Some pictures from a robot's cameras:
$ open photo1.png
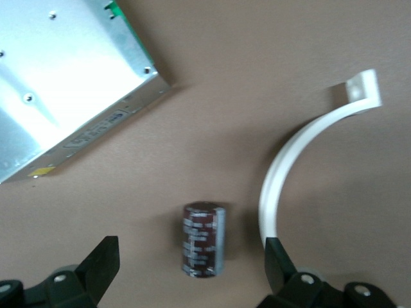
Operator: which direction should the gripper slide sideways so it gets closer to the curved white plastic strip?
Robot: Right
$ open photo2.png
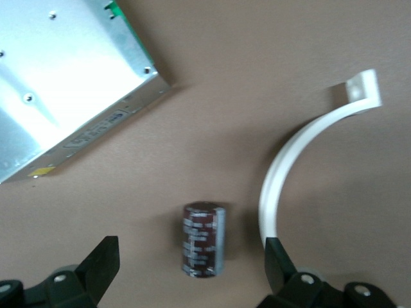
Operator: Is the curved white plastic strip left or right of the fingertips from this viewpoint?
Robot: Right
